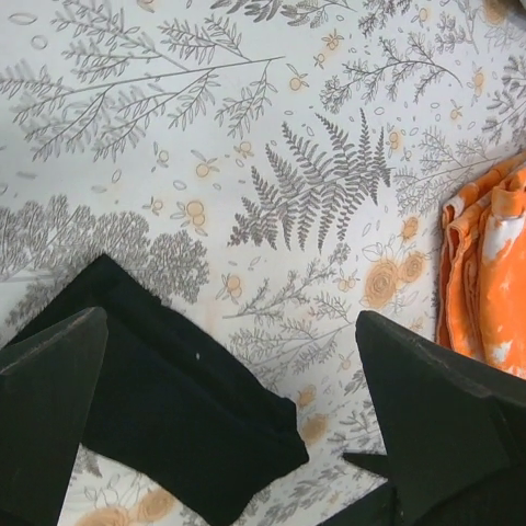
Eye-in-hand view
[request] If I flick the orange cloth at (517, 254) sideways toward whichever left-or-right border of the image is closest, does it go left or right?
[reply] right
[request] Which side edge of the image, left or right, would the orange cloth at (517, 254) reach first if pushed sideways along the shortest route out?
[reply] right
